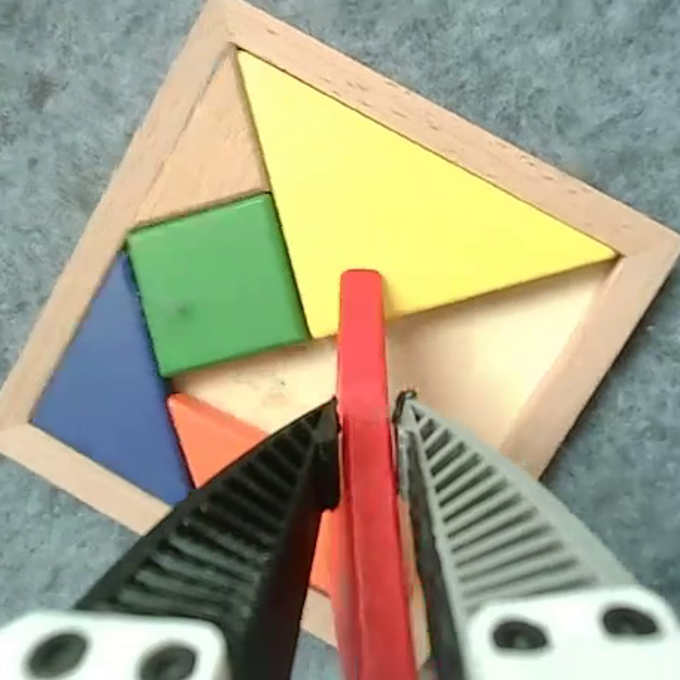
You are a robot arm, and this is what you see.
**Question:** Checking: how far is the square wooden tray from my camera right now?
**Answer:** About 14.5 cm

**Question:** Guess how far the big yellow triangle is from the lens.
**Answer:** About 14.8 cm

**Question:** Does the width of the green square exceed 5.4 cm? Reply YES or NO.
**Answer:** NO

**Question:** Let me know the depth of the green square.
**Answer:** About 15.3 cm

